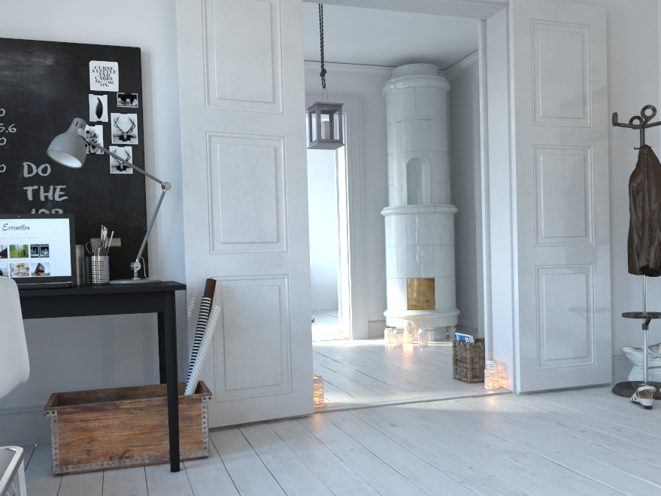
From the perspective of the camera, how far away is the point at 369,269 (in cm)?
697

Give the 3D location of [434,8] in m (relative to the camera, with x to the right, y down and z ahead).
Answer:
(0.62, -1.42, 4.03)

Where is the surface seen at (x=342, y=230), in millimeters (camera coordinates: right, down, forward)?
(127, -180, 7017)

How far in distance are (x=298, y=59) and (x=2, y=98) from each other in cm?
144

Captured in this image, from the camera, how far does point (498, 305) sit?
4.15 m

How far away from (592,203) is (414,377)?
164 cm

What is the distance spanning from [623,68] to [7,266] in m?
3.76

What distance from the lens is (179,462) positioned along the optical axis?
8.82 feet

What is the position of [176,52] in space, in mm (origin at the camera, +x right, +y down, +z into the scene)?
(-782, -991, 3440)

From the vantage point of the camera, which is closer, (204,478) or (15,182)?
(204,478)

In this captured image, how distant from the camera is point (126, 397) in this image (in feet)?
9.94

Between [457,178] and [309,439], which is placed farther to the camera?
[457,178]

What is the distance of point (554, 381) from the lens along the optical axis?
398 centimetres

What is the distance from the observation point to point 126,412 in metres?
2.75

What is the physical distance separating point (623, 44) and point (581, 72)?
17.9 inches

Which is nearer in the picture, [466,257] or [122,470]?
[122,470]

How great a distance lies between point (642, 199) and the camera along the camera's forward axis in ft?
12.6

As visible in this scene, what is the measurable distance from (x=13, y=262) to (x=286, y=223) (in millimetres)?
1305

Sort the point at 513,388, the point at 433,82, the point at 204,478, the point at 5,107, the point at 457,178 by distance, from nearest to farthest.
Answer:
the point at 204,478, the point at 5,107, the point at 513,388, the point at 433,82, the point at 457,178

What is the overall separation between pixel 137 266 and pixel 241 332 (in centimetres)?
63

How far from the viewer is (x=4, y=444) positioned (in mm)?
3127

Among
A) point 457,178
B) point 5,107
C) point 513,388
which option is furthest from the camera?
point 457,178

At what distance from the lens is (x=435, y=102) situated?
6613 mm
